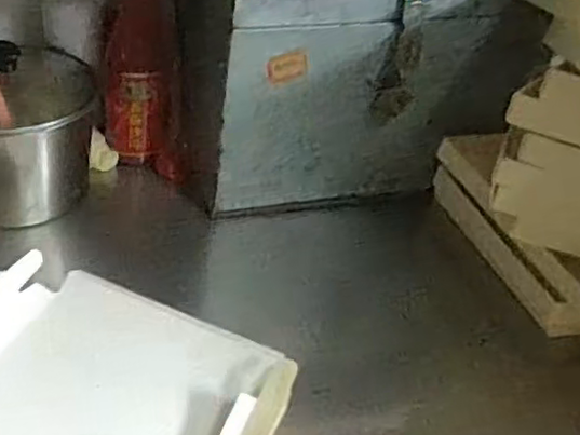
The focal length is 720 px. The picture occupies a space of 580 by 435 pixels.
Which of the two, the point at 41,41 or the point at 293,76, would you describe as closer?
the point at 293,76

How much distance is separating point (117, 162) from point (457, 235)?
38.2cm

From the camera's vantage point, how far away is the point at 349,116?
0.755 meters

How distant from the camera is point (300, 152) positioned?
76.3 centimetres

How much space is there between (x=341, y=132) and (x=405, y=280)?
0.585ft

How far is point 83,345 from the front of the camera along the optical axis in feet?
1.953

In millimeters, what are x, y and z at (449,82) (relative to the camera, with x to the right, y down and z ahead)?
(157, -138, 777)

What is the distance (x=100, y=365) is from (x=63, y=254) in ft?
0.770

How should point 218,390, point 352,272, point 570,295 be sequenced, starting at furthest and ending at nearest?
1. point 352,272
2. point 570,295
3. point 218,390

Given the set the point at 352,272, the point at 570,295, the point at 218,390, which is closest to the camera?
the point at 218,390

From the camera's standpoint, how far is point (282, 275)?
2.668 feet

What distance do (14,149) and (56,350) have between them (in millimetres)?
228

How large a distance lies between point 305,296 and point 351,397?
117mm

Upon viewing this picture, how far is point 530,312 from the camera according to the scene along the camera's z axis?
2.413 feet

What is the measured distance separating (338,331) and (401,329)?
2.54 inches

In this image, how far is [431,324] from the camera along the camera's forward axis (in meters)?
0.785

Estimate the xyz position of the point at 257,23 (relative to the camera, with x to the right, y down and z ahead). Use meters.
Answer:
(-0.031, -0.176, 0.652)

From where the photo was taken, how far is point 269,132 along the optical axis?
73.2cm

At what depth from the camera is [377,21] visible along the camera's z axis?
0.696 meters

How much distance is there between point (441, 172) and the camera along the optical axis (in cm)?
81.6

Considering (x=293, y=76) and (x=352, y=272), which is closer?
(x=293, y=76)

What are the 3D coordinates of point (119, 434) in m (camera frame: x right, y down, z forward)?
(-0.130, 0.166, 0.538)

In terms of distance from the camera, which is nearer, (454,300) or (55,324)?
(55,324)
